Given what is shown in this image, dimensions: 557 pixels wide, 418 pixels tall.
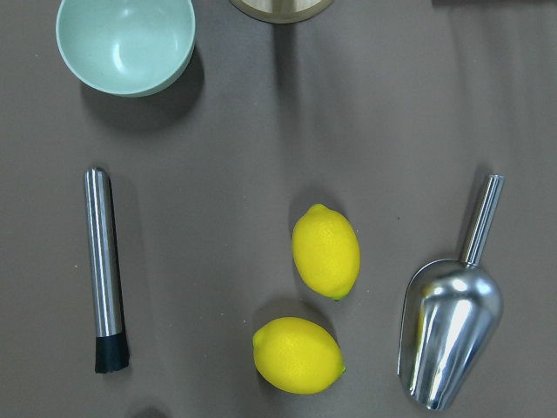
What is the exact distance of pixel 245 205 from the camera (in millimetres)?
429

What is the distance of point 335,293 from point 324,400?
125 millimetres

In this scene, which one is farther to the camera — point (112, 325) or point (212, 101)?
point (212, 101)

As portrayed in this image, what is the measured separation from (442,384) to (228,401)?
21.6cm

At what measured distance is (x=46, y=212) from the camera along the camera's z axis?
0.43 metres

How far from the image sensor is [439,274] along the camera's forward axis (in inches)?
16.10

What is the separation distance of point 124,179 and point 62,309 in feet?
0.50

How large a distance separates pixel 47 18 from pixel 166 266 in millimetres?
305

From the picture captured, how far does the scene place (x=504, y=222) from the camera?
426 millimetres

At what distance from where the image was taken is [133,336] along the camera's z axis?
422 millimetres

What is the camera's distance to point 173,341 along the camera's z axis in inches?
16.58

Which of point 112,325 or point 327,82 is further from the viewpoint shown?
point 327,82

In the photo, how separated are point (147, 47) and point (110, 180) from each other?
15.0 cm

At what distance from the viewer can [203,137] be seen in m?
0.43

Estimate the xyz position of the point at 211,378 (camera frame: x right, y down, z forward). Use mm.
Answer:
(-70, 177, 418)

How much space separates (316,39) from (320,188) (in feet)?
0.54

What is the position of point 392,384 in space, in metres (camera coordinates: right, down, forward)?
(0.117, 0.183, 0.417)

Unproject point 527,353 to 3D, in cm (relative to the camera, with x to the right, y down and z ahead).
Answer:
(25.9, 15.1, 41.7)

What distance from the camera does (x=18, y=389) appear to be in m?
0.42

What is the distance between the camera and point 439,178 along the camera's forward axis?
1.408ft

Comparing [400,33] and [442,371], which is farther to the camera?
[400,33]
